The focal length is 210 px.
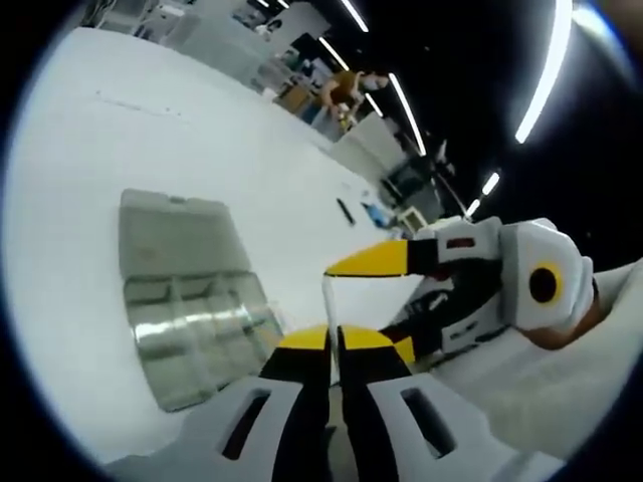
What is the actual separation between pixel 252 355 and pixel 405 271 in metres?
0.214

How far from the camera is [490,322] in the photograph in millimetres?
117

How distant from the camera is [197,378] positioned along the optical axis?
0.149 meters

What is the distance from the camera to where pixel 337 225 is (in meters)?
0.647

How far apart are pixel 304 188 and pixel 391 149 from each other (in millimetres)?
1025

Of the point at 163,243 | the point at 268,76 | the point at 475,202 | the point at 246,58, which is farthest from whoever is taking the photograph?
the point at 475,202

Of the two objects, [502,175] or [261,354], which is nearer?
[261,354]

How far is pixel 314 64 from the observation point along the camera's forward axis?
3248 millimetres

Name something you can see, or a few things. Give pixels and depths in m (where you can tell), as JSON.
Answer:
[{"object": "divider", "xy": [329, 301]}, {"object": "white table", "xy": [201, 151], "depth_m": 0.351}, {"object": "fixture", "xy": [191, 301], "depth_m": 0.199}]

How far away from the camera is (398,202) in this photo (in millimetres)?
2111

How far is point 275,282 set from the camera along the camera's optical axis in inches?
12.93

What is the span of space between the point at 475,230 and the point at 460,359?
2752 millimetres

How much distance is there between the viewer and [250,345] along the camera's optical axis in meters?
0.226

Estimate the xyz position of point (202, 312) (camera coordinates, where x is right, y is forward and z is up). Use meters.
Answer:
(-0.148, 0.203, -0.092)

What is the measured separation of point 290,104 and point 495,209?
4888mm

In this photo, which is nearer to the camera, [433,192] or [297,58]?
[297,58]

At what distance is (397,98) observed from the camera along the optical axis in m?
3.894

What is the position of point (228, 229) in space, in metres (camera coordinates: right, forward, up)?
(-0.144, 0.277, 0.006)
